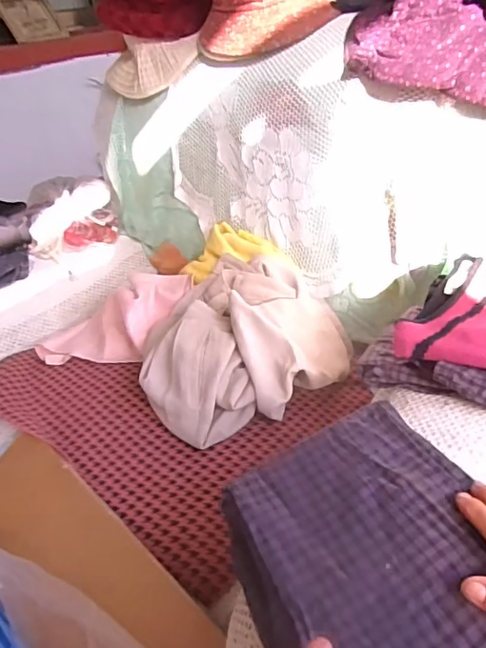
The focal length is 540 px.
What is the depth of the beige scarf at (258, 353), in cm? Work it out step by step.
Opposite edges: (153, 412), (323, 299)
Physical size ≈ 32.0 cm
Apparent size = √((323 − 153)² + (412 − 299)²) = 204 px
Distance from the camera = focal length × physical size / apparent size = 540 × 32.0 / 204 = 84.7 cm
